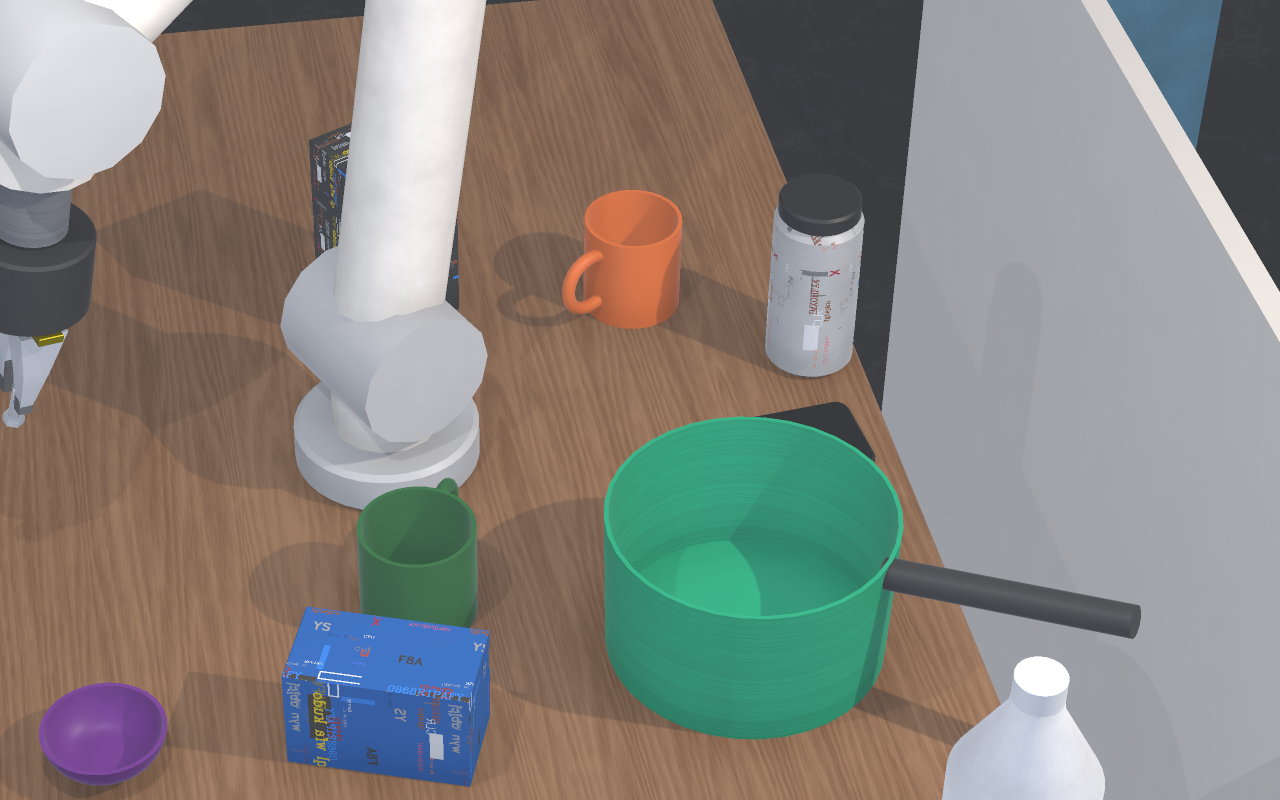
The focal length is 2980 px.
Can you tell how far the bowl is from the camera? The distance between the camera and the bowl comes out to 1.97 m.
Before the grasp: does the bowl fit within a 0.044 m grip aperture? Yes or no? No
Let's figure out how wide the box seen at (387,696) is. The span of the box seen at (387,696) from edge to edge is 0.14 m.
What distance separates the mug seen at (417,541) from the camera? In camera coordinates, the mug seen at (417,541) has a depth of 2.09 m.
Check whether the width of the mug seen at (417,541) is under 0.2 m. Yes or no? Yes
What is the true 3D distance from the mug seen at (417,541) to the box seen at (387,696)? The straight-line distance between the mug seen at (417,541) and the box seen at (387,696) is 0.20 m.
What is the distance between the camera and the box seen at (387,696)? From where the picture was taken, the box seen at (387,696) is about 1.91 m away.
